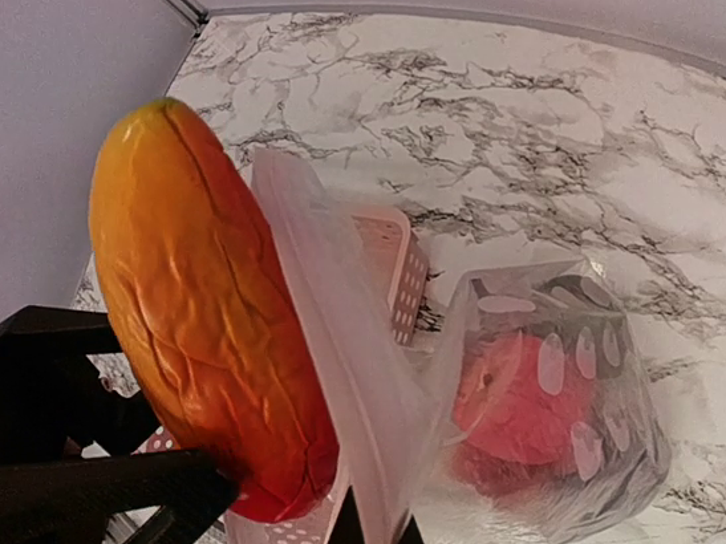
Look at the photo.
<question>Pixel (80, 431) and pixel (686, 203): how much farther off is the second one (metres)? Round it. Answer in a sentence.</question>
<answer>The distance from the camera to pixel (686, 203) exceeds that to pixel (80, 431) by 0.17 m.</answer>
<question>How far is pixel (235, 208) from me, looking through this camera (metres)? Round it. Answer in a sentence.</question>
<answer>As far as I can tell, pixel (235, 208) is 0.09 m from the camera.</answer>
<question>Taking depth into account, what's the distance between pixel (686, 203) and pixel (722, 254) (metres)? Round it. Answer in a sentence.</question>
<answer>The straight-line distance between pixel (686, 203) and pixel (722, 254) is 0.05 m.</answer>
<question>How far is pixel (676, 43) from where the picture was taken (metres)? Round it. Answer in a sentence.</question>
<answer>Pixel (676, 43) lies at roughly 0.35 m from the camera.</answer>
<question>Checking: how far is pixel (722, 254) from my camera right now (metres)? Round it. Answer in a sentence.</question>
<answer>The z-distance from the camera to pixel (722, 254) is 0.30 m.</answer>
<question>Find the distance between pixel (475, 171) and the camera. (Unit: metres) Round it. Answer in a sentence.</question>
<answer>Looking through the camera, pixel (475, 171) is about 0.40 m away.</answer>
